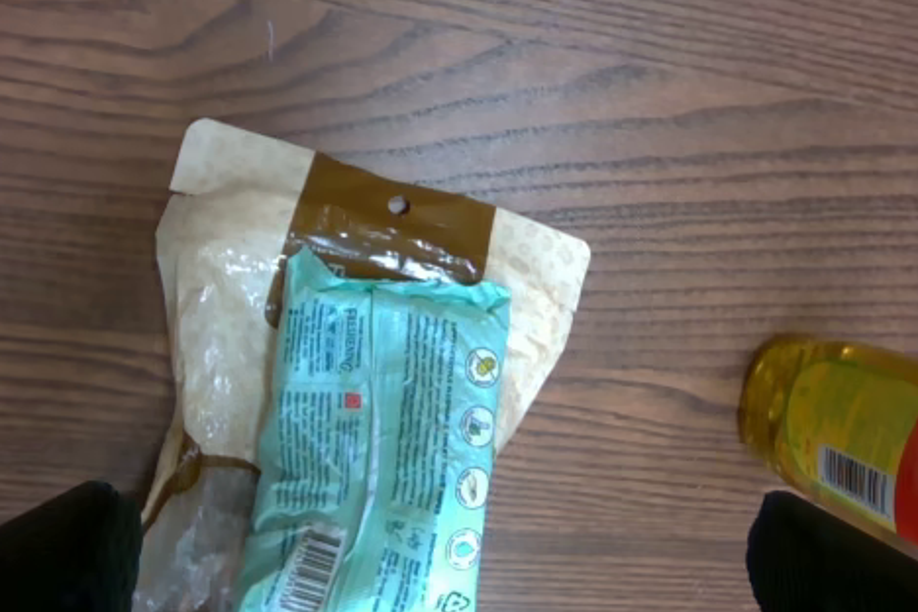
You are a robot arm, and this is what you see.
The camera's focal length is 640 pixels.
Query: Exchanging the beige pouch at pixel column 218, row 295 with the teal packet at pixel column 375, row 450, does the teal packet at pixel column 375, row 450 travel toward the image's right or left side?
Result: left
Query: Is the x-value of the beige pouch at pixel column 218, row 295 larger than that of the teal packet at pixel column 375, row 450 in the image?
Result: no
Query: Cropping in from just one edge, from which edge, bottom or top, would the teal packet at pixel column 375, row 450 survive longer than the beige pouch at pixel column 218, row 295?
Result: top
